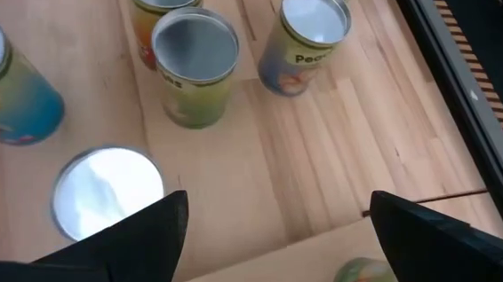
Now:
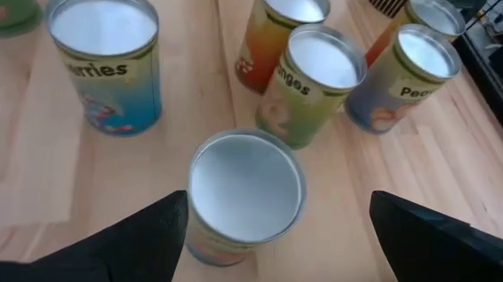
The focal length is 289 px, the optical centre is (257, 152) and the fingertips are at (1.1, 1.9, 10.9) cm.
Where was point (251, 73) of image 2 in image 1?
[148, 57]
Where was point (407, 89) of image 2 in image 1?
[300, 56]
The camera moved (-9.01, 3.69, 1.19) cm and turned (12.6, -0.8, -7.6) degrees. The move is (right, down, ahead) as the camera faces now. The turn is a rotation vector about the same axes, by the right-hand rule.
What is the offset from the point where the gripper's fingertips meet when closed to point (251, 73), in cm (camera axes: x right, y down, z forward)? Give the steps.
In image 1: (148, 57)
Lens distortion: small
With the camera's turn undone = (148, 57) rotated by (-12.6, 0.8, 7.6) degrees = (167, 111)
Shift in x = 167 - 251 = -84 px
Pixels from centre = 167 - 257 = -90 px
Depth = (focal length * move right - pixels from centre * move ahead) / shift = (289 * (-9.01) - (-90) * 1.19) / (-84) = (-2603.89 - (-107.1)) / (-84) = -2496.79 / (-84) = 29.7 cm
Right of the camera = (x - centre x) * depth / focal length = (251 - 257) * 29.7 / 289 = -0.6 cm
Down from the camera = (y - centre y) * depth / focal length = (73 - 152) * 29.7 / 289 = -8.1 cm
Offset = (right, down, depth) - fingertips = (-0.6, -8.1, 29.7) - (1.1, 1.9, 10.9) = (-1.7, -10.0, 18.8) cm
Between the fingers? no
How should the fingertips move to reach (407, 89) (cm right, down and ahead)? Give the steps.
In image 1: (300, 56)
Lens distortion: small
With the camera's turn undone = (300, 56) rotated by (-12.6, 0.8, 7.6) degrees = (310, 129)
Shift in x = 310 - 407 = -97 px
Pixels from centre = 310 - 257 = 53 px
Depth = (focal length * move right - pixels from centre * move ahead) / shift = (289 * (-9.01) - 53 * 1.19) / (-97) = (-2603.89 - 63.07) / (-97) = -2666.96 / (-97) = 27.5 cm
Right of the camera ~ 14.5 cm
Down from the camera ~ -6.1 cm
Offset = (right, down, depth) - fingertips = (14.5, -6.1, 27.5) - (1.1, 1.9, 10.9) = (13.4, -8.0, 16.6) cm
Between the fingers? no
